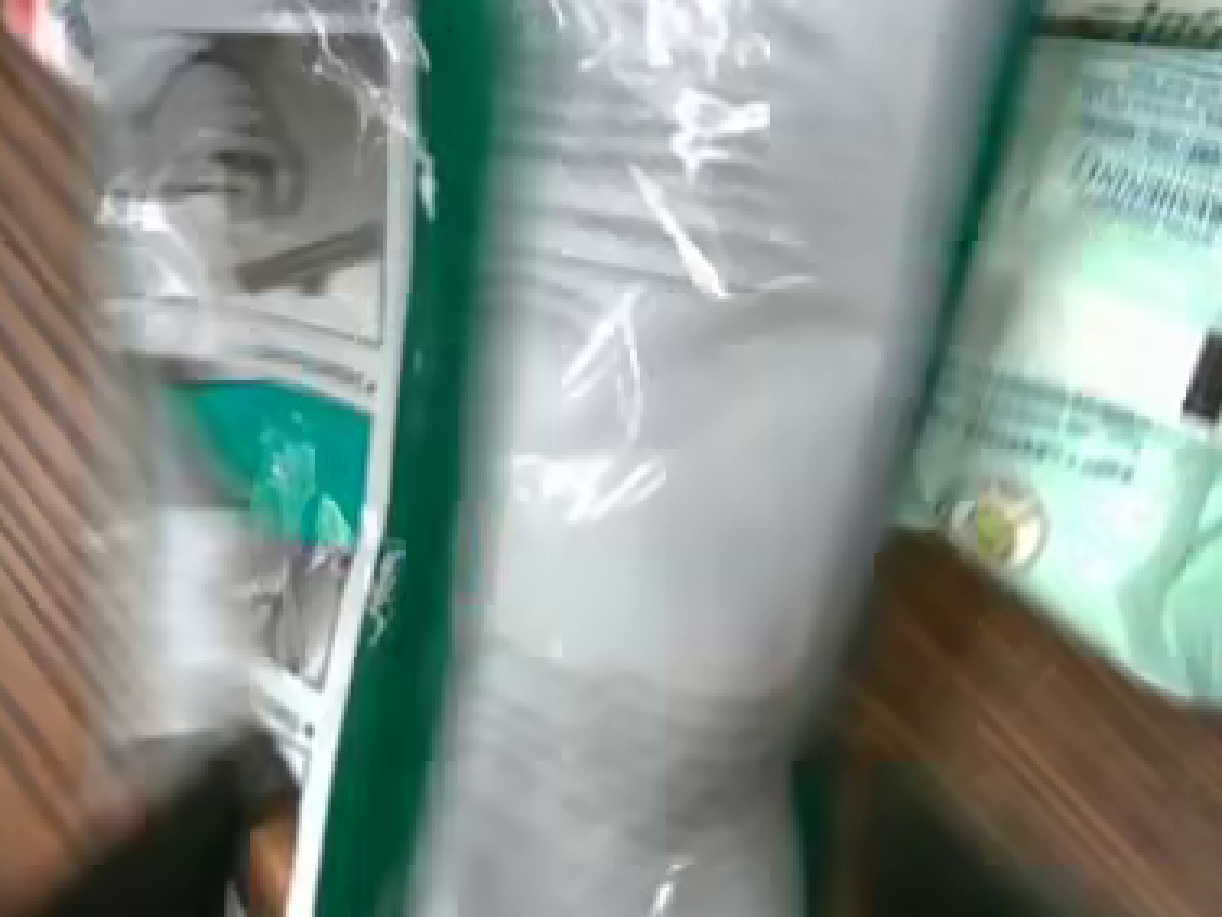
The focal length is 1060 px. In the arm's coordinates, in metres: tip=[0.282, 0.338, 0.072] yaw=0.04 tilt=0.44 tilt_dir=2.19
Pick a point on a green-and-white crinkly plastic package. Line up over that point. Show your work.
Green-and-white crinkly plastic package: at (596, 411)
Where the gripper would land: (620, 683)
Gap right in the image ≈ -0.003 m
Gap up in the image ≈ 0.033 m
Image right, in the arm's axes = (cos(yaw), sin(yaw)) = (cos(0.04), sin(0.04)) = (0.999, 0.040)
Image up, in the arm's axes = (-sin(yaw), cos(yaw)) = (-0.040, 0.999)
Move = gap right × image right + gap up × image up = -0.003 × (0.999, 0.040) + 0.033 × (-0.040, 0.999) = (-0.004, 0.033) m
New position = tip + move = (0.282, 0.338) + (-0.004, 0.033) = (0.278, 0.371) m
Distance to move = √((-0.004)² + 0.033²) = 0.033 m
Lined up already (within 0.02 m)? 0.033 ≥ 0.02, so no
